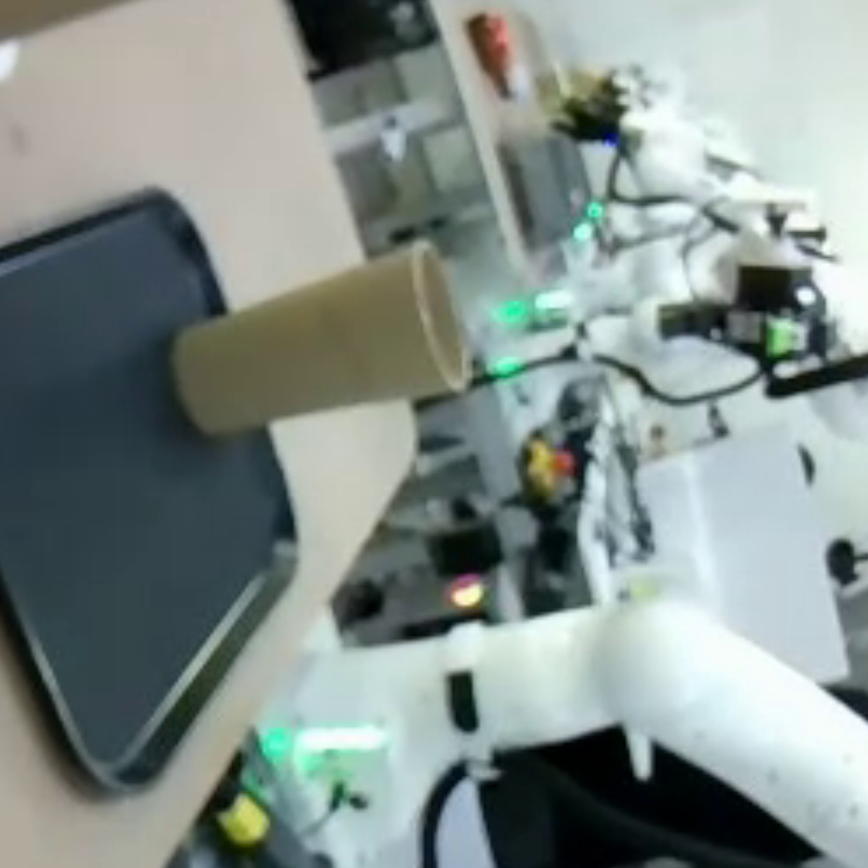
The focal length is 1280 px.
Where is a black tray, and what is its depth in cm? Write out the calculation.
Location: (134, 540)
Edges: (33, 238), (196, 711)
Size in the image = √((196 − 33)² + (711 − 238)²) = 500 px
Actual size ≈ 25.9 cm
Depth = focal length × actual size / size in the image = 1280 × 25.9 / 500 = 66.3 cm
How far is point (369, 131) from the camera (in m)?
2.337
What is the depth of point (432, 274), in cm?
73.8
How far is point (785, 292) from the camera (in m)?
0.989
